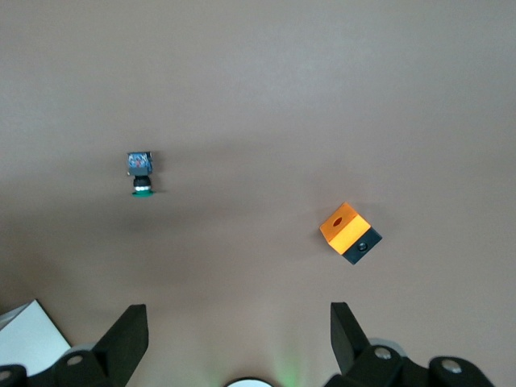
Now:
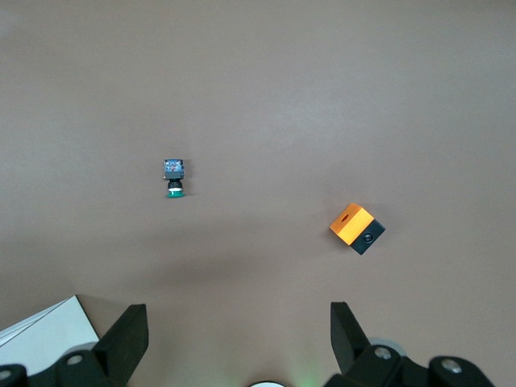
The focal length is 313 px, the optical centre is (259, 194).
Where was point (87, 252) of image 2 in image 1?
[45, 255]
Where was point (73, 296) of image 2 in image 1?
[34, 300]
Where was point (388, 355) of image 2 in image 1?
on the gripper
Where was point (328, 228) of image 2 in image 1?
[318, 229]
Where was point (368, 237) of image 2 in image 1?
[362, 246]
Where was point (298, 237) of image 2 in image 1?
[284, 238]
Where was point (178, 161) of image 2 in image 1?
[144, 155]
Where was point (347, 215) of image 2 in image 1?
[339, 219]
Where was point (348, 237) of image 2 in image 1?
[341, 246]
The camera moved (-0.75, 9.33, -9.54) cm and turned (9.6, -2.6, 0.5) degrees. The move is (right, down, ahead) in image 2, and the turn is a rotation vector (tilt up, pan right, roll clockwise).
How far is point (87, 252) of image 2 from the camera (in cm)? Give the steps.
Same point in image 1: (45, 255)
Lens distortion: small
Without the rotation = (45, 255) rotated by (-9.6, 2.6, -0.5) degrees = (56, 311)
Disparity in y = 311 − 252 = 59 px
Pixels from centre = 311 − 194 = 117 px
Depth = (focal length × move down − pixels from centre × move ahead) ÷ disparity = (313 × 9.33 − 117 × (-9.54)) ÷ 59 = (2920.29 − (-1116.18)) ÷ 59 = 4036.47 ÷ 59 = 68.4 cm
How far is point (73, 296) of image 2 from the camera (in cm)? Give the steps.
Same point in image 1: (34, 300)
Lens distortion: small
Without the rotation = (34, 300) rotated by (-9.6, 2.6, -0.5) degrees = (40, 360)
Disparity in y = 360 − 296 = 64 px
Pixels from centre = 360 − 194 = 166 px
Depth = (focal length × move down − pixels from centre × move ahead) ÷ disparity = (313 × 9.33 − 166 × (-9.54)) ÷ 64 = (2920.29 − (-1583.64)) ÷ 64 = 4503.93 ÷ 64 = 70.4 cm
